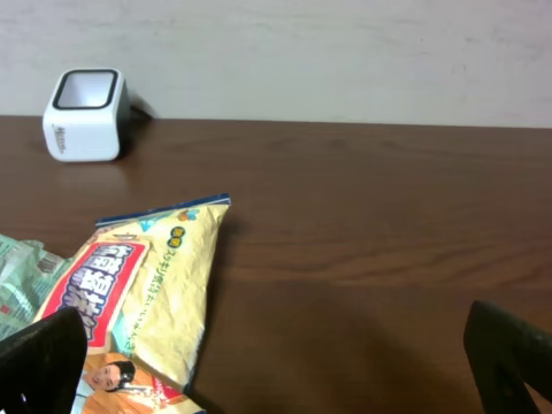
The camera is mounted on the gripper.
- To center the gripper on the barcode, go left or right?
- left
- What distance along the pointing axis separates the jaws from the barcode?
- 0.174 m
